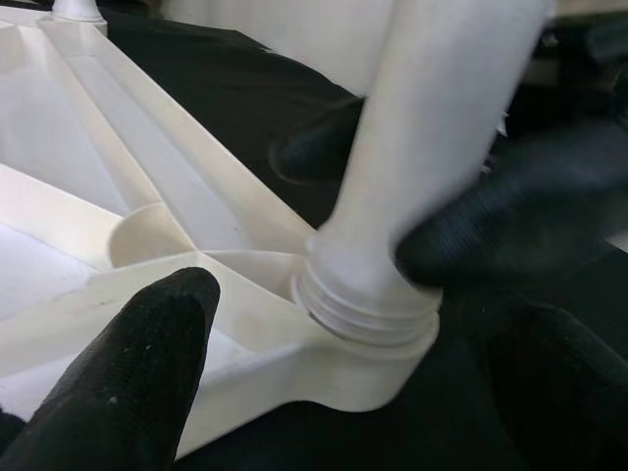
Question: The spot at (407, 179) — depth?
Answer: ~0.115 m.

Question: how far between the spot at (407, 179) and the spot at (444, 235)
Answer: ~0.037 m.

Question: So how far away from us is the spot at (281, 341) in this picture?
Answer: ~0.141 m.

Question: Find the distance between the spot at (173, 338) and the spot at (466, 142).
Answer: ~0.086 m.

